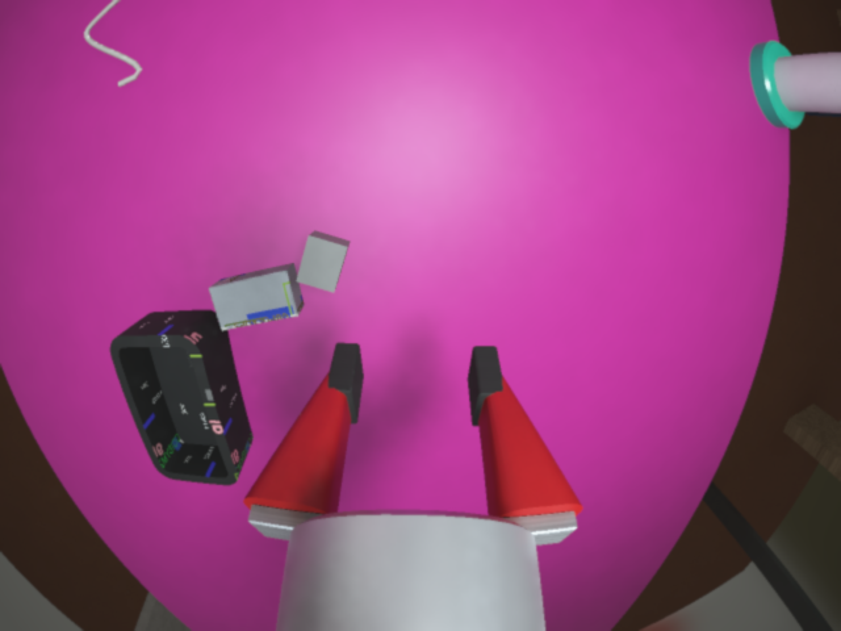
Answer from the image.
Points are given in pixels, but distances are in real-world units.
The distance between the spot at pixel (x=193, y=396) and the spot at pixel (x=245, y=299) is 102 millimeters.
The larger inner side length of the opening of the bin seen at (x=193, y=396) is 105 millimeters.
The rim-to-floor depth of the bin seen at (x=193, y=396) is 37 millimeters.
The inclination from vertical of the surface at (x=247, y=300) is 90°.
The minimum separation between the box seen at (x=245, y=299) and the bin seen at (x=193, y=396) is 7 millimeters.
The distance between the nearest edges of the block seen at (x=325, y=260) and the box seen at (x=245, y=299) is 4 millimeters.
